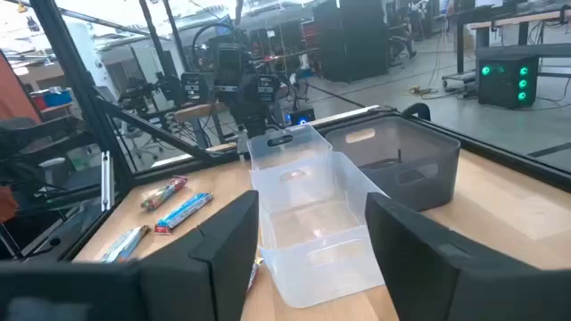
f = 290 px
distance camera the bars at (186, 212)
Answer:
roughly 0.527 m
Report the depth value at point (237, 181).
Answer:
roughly 0.644 m
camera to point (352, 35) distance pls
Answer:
roughly 4.243 m
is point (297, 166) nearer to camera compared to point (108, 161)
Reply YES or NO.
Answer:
YES
